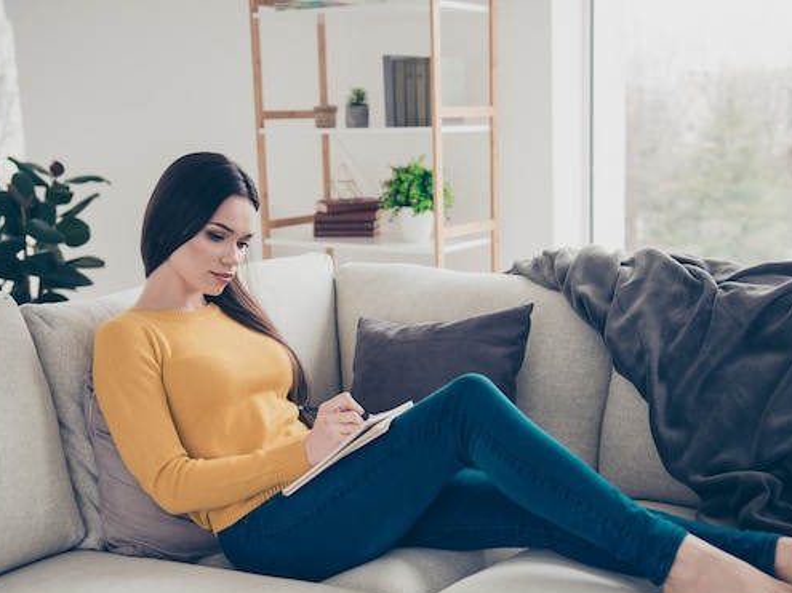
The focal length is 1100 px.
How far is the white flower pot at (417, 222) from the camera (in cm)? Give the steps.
Endpoints: (396, 224), (434, 224)
Actual size ≈ 12.0 cm
Apparent size = 434 − 396 = 38 px
Distance = focal length × actual size ÷ apparent size = 1100 × 12.0 ÷ 38 = 347.4 cm
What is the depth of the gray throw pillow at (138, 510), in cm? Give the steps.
Endpoints: (85, 391), (219, 554)
Actual size ≈ 38.9 cm
Apparent size = √((219 − 85)² + (554 − 391)²) = 211 px
Distance = focal length × actual size ÷ apparent size = 1100 × 38.9 ÷ 211 = 202.8 cm
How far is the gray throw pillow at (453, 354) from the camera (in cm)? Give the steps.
Endpoints: (352, 367), (526, 352)
Actual size ≈ 37.4 cm
Apparent size = √((526 − 352)² + (367 − 352)²) = 175 px
Distance = focal length × actual size ÷ apparent size = 1100 × 37.4 ÷ 175 = 235.1 cm
